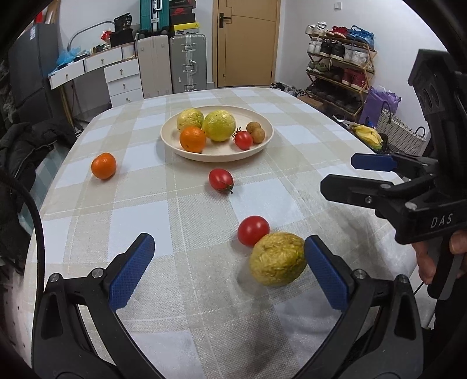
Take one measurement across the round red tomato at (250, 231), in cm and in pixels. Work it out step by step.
True span ≈ 3.4 cm
Endpoints: (239, 241), (265, 218)
Span in the image = √((265 − 239)² + (241 − 218)²) = 35 px
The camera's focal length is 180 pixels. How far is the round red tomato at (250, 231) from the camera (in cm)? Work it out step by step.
Distance = focal length × true span / span in the image = 180 × 3.4 / 35 = 17.5 cm
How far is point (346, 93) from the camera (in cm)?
145.6
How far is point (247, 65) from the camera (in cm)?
273.3
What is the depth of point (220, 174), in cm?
21.4
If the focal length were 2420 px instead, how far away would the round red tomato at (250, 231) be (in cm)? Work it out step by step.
Distance = focal length × true span / span in the image = 2420 × 3.4 / 35 = 235.1 cm
